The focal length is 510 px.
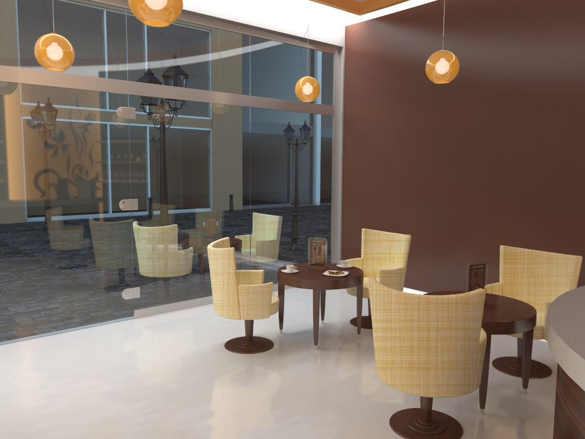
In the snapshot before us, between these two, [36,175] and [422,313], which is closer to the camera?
[422,313]

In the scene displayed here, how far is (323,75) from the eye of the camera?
7.39 metres

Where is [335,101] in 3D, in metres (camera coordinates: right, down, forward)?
(0.64, -1.76, 7.58)

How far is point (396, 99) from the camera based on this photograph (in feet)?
22.5

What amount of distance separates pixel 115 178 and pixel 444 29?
4295 mm

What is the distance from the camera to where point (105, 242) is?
18.0 feet

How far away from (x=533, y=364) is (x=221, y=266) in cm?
288

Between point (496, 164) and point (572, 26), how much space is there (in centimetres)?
156

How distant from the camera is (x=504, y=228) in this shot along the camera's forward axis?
18.8 ft

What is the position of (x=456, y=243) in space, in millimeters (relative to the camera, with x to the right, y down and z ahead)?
(2030, 300, 6262)

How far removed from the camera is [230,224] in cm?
652

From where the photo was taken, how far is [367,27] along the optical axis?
7.16 metres

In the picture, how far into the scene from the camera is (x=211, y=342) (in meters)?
5.01

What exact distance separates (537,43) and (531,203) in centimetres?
168

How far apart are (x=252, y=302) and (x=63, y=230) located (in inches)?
85.3

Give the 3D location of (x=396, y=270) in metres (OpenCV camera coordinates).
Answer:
(1.09, 0.53, 5.31)

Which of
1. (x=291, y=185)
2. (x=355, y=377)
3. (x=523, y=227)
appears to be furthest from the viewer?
(x=291, y=185)

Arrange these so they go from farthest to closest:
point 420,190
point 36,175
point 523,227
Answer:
point 420,190
point 523,227
point 36,175

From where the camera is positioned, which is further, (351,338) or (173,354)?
(351,338)

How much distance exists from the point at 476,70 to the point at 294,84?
7.89 ft

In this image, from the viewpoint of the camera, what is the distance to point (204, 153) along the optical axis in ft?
20.3

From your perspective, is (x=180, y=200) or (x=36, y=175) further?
(x=180, y=200)

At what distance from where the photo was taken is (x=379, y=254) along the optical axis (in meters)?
5.89
